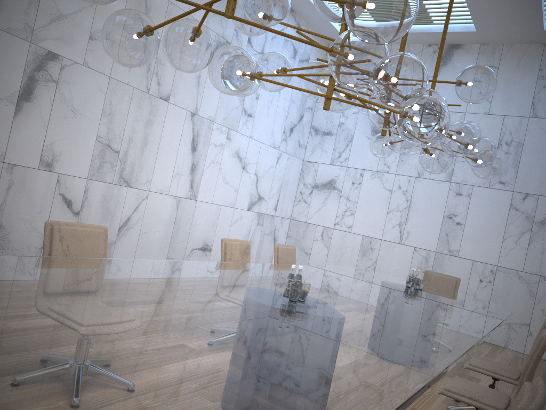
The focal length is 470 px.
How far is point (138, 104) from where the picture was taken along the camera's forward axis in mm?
6086

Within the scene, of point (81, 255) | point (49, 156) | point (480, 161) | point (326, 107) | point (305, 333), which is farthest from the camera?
point (49, 156)

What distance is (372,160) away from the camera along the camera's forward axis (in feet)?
29.9

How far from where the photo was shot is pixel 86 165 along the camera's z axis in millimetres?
5612

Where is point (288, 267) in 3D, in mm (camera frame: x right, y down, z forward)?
(157, 626, 4722)

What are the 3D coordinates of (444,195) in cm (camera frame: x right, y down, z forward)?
(303, -17, 832)

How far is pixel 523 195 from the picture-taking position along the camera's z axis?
25.2 feet

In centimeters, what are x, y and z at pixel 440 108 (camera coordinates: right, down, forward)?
(88, -51, 248)

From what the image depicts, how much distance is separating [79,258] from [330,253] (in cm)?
691

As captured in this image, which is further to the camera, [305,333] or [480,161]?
[480,161]

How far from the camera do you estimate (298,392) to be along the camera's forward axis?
1.46 m

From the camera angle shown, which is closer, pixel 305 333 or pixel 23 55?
pixel 305 333

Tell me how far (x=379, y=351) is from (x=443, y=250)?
6524 millimetres

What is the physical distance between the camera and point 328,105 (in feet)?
9.62

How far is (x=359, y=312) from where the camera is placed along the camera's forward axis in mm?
3093

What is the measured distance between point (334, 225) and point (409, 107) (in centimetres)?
701

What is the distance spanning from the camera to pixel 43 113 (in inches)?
200

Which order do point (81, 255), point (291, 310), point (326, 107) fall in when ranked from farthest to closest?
point (81, 255), point (326, 107), point (291, 310)

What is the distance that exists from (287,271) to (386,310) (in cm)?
121

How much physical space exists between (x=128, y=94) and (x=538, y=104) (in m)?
6.42

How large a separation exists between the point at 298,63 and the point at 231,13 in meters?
7.33

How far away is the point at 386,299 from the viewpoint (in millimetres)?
3987
